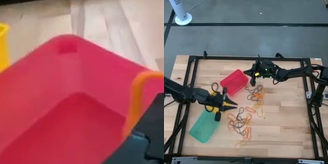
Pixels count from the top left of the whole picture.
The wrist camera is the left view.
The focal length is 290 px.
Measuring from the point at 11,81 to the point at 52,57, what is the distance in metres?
0.044

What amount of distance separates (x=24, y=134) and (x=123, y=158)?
0.238 meters

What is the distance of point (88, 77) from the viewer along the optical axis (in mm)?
300

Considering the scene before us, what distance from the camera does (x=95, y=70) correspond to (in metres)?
0.290

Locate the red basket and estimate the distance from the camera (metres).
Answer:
(68,110), 0.302 metres

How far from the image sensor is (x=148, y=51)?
0.351m

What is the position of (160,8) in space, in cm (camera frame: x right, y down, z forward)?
(11.7, -11.0, 42.0)

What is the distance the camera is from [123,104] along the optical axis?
28.1 cm

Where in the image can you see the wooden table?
(159, 24)

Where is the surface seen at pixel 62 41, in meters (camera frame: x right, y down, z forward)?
(-0.017, -0.039, 0.284)

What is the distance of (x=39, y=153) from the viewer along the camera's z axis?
0.273 m

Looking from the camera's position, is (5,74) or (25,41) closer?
(5,74)

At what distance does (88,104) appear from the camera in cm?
30.3

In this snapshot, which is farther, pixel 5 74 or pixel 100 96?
pixel 100 96

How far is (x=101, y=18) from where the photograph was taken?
423mm

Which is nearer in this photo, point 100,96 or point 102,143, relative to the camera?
point 102,143

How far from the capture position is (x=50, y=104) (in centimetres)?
30.6

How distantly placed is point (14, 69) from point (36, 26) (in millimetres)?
183

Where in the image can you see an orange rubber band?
(147, 89)

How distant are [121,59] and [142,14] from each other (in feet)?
0.634
